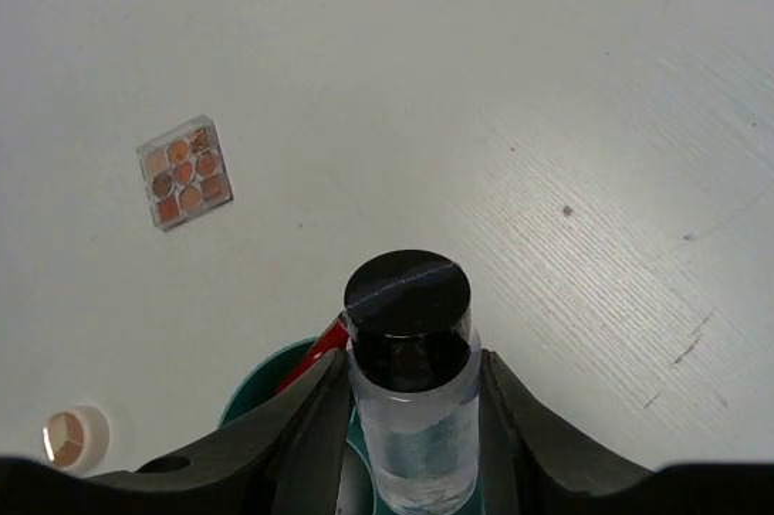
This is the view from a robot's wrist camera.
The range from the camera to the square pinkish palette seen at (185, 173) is 43 centimetres.
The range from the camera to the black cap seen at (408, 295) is 13 centimetres.
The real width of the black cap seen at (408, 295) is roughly 3 centimetres.
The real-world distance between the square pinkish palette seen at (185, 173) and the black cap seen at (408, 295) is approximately 37 centimetres.
